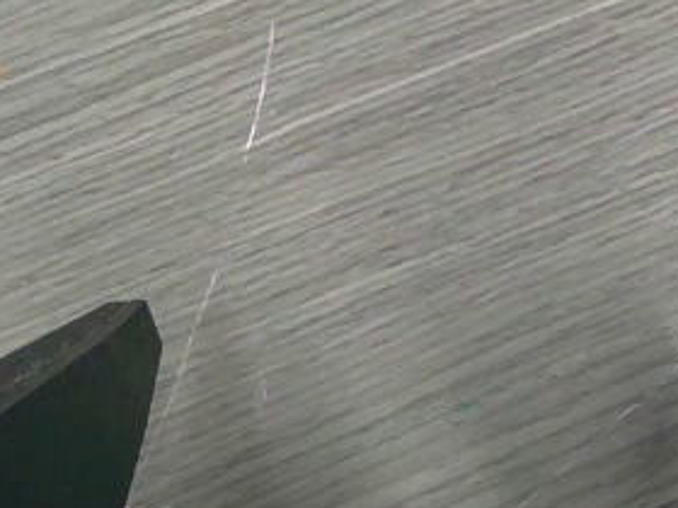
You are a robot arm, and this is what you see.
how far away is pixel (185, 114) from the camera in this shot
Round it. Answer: Pixel (185, 114) has a depth from the camera of 21 centimeters.
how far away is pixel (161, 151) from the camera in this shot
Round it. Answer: Pixel (161, 151) has a depth from the camera of 21 centimeters.
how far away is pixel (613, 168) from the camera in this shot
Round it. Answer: Pixel (613, 168) has a depth from the camera of 19 centimeters.
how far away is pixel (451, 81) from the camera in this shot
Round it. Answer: Pixel (451, 81) has a depth from the camera of 20 centimeters.
